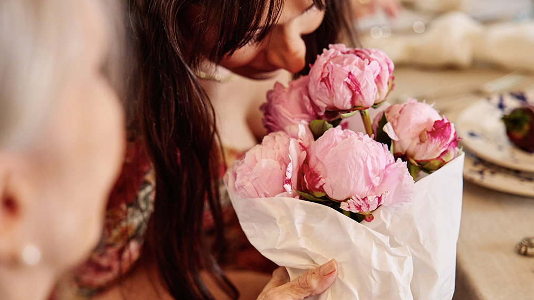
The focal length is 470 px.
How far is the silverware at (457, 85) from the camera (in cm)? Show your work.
Endpoints: (395, 85), (521, 85)
Physical size: about 27.8 cm
Size in the image = 521 - 395 = 126 px
Distance = focal length * physical size / size in the image = 470 * 27.8 / 126 = 103.7 cm
